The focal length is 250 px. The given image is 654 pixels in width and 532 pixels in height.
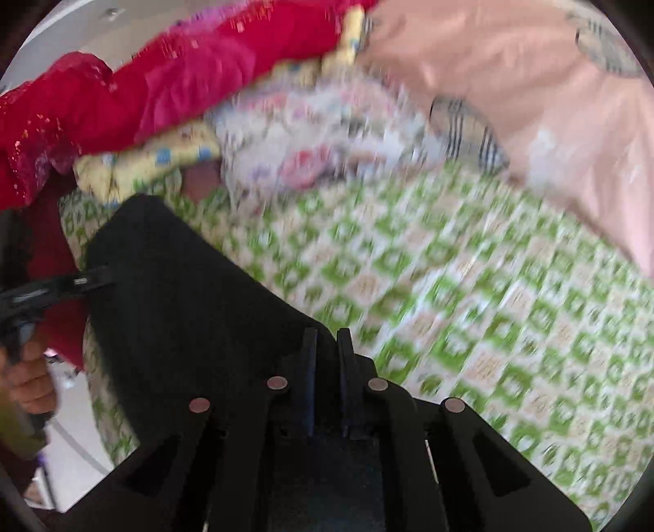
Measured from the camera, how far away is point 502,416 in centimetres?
15.9

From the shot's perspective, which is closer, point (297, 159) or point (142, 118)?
point (142, 118)

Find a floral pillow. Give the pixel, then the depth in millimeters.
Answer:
[311, 139], 377 millimeters

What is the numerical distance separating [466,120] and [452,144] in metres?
0.06

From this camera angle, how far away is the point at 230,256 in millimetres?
334

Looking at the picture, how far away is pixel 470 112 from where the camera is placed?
31.8 cm

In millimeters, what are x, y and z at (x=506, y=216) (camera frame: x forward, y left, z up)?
(294, -269, 78)

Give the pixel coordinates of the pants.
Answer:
[184, 295]

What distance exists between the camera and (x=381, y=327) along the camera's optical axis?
245 millimetres

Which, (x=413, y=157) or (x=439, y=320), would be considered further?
(x=413, y=157)

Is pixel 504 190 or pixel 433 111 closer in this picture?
pixel 504 190

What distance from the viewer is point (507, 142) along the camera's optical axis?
0.949 feet

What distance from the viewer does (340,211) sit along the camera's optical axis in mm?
362

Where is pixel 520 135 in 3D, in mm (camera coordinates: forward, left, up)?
(263, -310, 212)

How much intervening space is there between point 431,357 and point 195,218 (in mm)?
433

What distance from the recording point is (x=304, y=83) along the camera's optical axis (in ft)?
1.27

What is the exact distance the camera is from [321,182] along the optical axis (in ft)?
1.36

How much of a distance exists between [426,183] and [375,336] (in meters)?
0.28

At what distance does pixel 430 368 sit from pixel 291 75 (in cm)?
50.5
